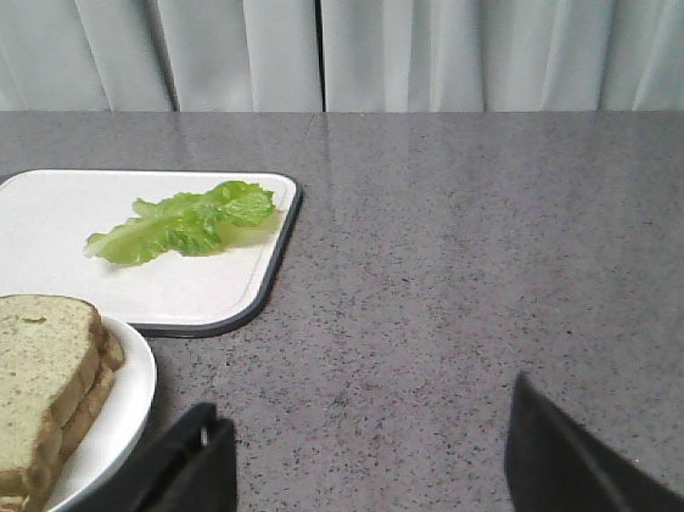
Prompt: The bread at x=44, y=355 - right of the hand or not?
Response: no

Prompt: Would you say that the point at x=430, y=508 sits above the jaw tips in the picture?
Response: no

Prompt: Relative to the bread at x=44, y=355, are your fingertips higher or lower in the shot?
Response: lower

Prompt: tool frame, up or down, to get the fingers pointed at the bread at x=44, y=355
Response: down

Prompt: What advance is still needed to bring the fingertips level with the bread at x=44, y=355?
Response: 21.2 centimeters

